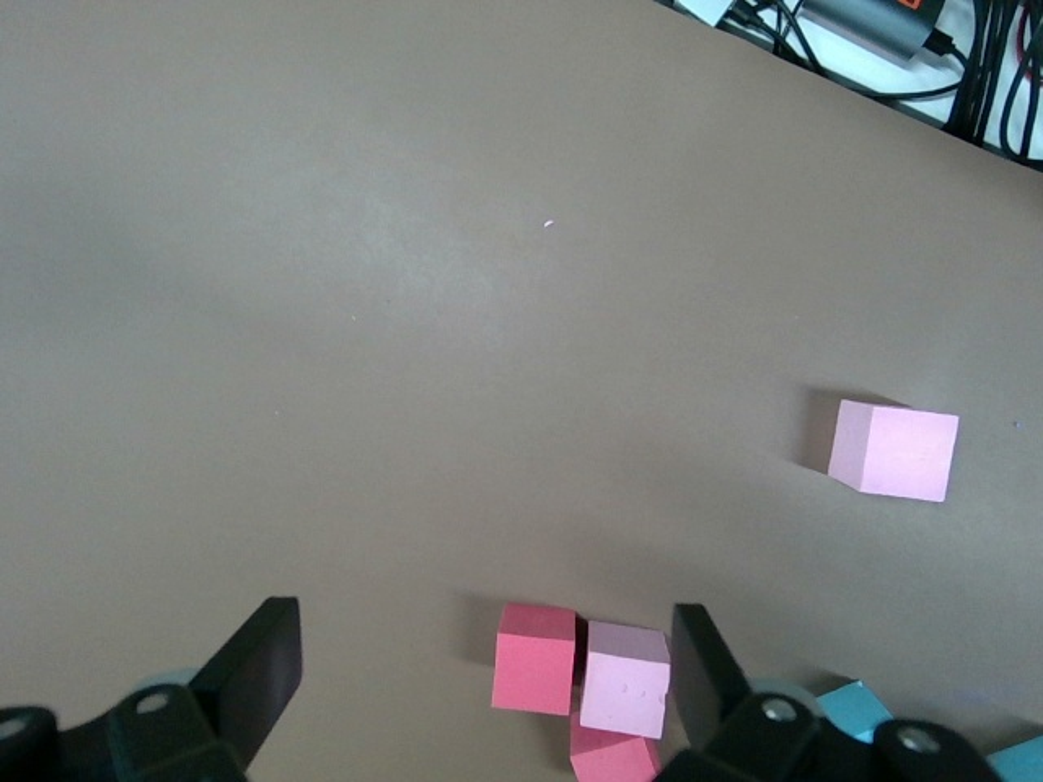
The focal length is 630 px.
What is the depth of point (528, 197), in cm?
51.7
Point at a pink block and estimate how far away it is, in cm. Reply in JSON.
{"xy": [538, 634], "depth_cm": 48.3}
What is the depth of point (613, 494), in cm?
52.6
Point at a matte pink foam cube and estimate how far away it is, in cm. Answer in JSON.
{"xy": [892, 452], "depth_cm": 44.7}
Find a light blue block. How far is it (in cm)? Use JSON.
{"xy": [853, 707], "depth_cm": 49.1}
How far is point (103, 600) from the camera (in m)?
0.571
